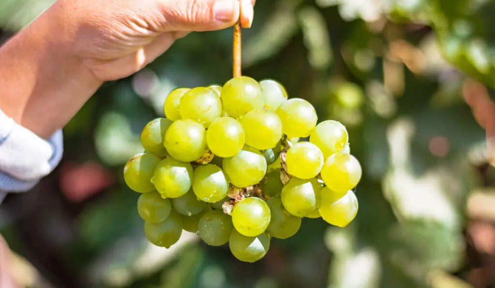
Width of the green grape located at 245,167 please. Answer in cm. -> 2.1
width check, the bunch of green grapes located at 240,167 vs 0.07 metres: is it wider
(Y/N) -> Y
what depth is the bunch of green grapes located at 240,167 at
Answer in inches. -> 13.6
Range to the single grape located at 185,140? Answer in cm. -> 33.9
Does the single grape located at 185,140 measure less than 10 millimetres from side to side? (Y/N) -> N
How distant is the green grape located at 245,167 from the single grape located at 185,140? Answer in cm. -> 3.3
